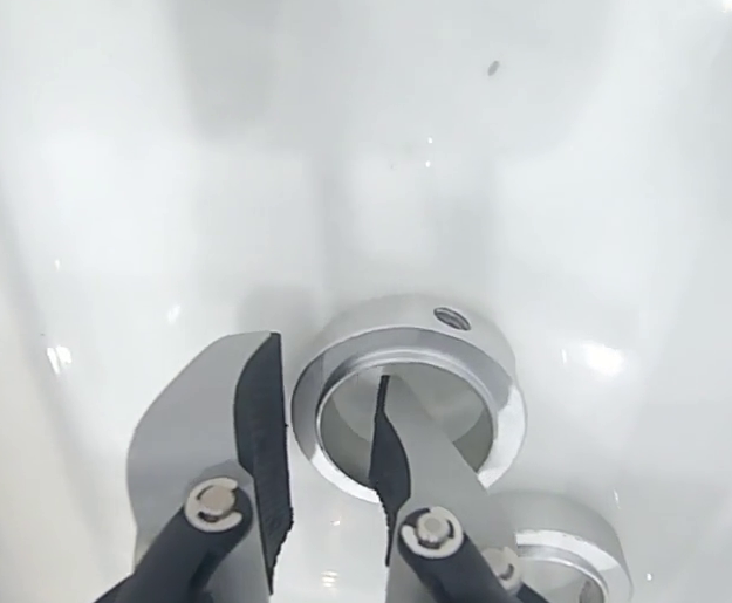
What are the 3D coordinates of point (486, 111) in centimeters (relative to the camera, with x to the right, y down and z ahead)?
(2.1, -3.3, 10.5)

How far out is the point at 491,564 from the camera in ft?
0.267

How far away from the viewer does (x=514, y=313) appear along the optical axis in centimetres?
12.0

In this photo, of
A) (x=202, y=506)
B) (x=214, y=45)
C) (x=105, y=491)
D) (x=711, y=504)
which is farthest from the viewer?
(x=105, y=491)

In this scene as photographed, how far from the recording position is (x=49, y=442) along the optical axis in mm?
152

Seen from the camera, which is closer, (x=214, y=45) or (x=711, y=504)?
(x=214, y=45)

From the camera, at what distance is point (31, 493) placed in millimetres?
163

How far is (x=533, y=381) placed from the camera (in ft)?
0.415

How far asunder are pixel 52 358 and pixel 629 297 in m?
0.136

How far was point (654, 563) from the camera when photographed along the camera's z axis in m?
0.147

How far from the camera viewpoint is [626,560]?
0.147 m

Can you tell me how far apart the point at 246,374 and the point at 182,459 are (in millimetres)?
23

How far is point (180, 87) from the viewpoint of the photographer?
0.108 metres

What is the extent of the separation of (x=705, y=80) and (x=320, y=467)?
0.104 m

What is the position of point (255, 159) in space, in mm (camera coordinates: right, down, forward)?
(-21, -27, 112)

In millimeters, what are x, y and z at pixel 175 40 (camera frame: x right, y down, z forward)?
(-34, -47, 105)

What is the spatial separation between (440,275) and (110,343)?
0.081m

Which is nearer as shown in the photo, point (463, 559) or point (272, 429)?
point (463, 559)

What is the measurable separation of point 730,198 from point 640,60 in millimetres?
30

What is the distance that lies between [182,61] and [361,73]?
0.108 feet

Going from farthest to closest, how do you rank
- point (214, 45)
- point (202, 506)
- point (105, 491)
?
point (105, 491) > point (214, 45) > point (202, 506)

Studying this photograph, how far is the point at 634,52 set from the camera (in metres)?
0.099

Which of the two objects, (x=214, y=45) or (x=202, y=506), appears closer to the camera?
(x=202, y=506)
